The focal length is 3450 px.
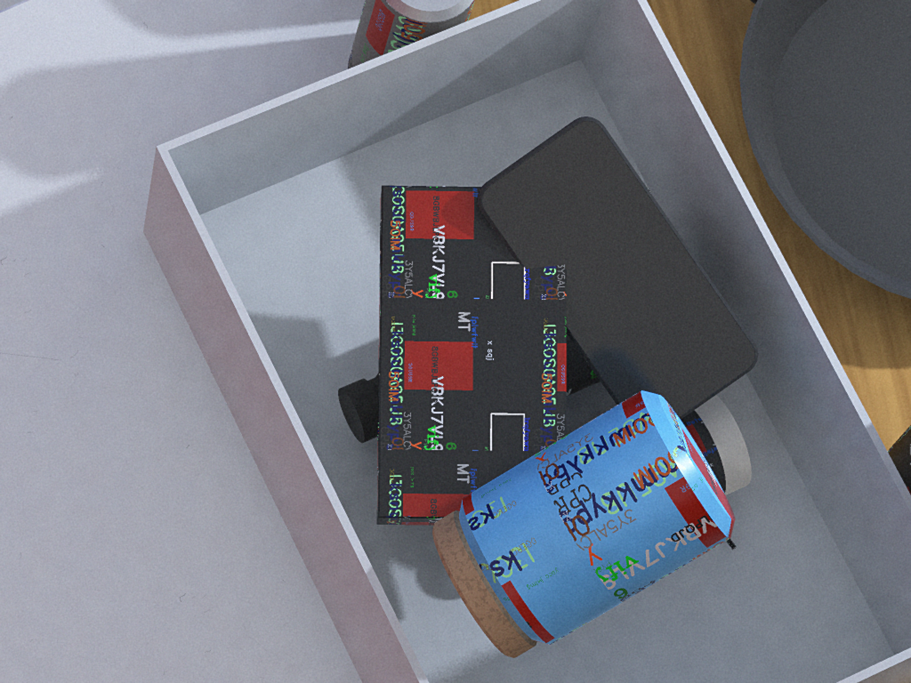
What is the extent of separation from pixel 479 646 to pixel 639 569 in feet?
0.560

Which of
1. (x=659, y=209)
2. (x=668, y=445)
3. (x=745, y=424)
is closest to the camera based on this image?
(x=668, y=445)

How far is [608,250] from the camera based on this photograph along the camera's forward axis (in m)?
1.686

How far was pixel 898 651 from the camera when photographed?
5.794ft

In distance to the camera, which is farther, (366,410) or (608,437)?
(366,410)

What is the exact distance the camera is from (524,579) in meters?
1.592

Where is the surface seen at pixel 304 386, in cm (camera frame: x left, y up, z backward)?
(7.8, -2.3, -177.5)

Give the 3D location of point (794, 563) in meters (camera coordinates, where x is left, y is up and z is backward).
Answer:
(-0.175, -0.114, -1.782)

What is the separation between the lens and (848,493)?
5.716ft

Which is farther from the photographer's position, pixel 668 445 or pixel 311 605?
pixel 311 605

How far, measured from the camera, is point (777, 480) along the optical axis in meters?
1.795

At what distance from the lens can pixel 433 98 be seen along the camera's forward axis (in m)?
1.799

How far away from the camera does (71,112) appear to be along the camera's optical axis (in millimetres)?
1809

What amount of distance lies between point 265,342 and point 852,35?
1.215 ft

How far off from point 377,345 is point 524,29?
7.07 inches

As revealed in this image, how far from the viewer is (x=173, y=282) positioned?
1.774m

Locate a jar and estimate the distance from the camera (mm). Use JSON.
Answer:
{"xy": [584, 525], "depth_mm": 1587}

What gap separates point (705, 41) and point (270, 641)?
0.412 metres
